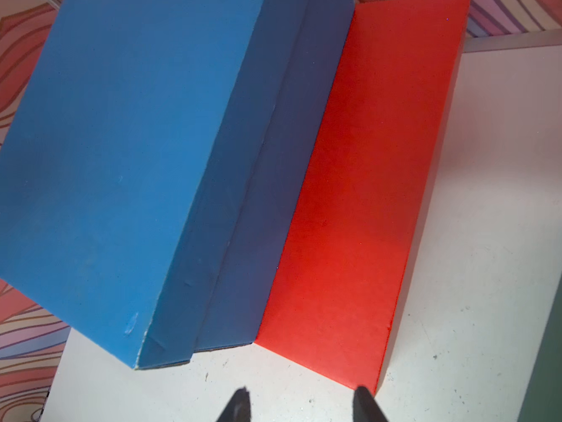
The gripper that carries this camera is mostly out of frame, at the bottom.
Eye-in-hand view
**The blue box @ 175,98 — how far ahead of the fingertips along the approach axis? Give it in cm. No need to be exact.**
14

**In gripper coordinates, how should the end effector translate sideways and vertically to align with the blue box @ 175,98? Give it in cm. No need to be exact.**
left: 9 and up: 8

